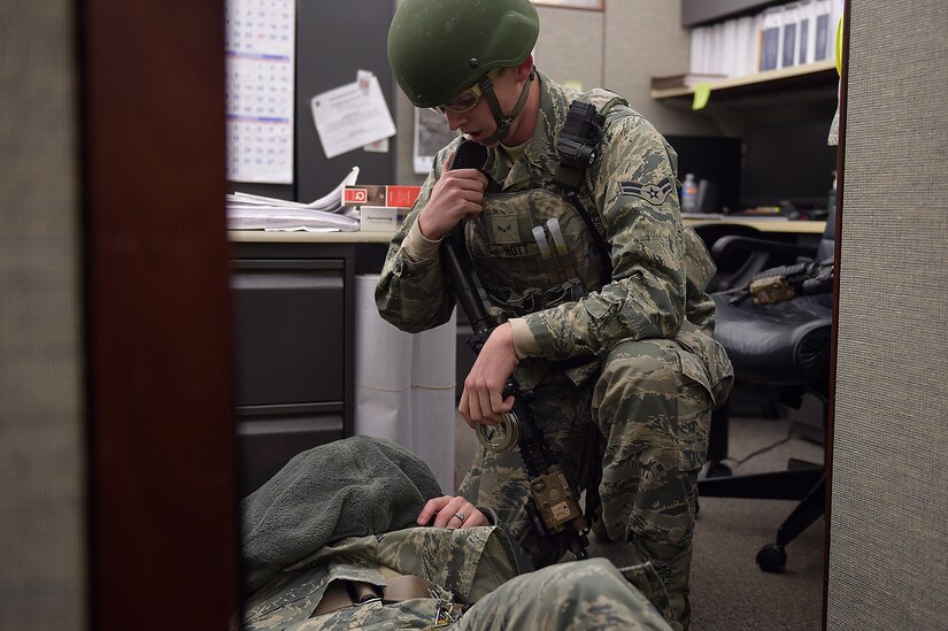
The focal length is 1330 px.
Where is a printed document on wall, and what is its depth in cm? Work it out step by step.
Location: (352, 115)
Endpoints: (320, 139), (382, 93)
Size in pixels = √((382 - 320)² + (139 - 93)²) = 77 px
Physical size ≈ 21.8 cm
Depth = focal length · physical size / size in pixels = 1330 · 21.8 / 77 = 376.5 cm
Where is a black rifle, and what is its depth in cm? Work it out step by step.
Location: (517, 423)
Endpoints: (459, 147), (576, 558)
Size in pixels = √((576 - 459)² + (558 - 147)²) = 427 px
Physical size ≈ 81.0 cm
Depth = focal length · physical size / size in pixels = 1330 · 81.0 / 427 = 252.3 cm
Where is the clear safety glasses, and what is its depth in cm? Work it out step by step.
Location: (465, 98)
Endpoints: (438, 113), (501, 69)
Size in pixels = √((501 - 438)² + (113 - 69)²) = 77 px
Physical size ≈ 14.7 cm
Depth = focal length · physical size / size in pixels = 1330 · 14.7 / 77 = 253.9 cm
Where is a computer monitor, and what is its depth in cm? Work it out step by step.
Location: (787, 164)
Endpoints: (741, 179), (835, 149)
Size in pixels = √((835 - 741)² + (179 - 149)²) = 99 px
Physical size ≈ 35.1 cm
Depth = focal length · physical size / size in pixels = 1330 · 35.1 / 99 = 471.5 cm
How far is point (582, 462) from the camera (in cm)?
275.5
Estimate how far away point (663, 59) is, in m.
4.881
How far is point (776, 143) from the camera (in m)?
4.799
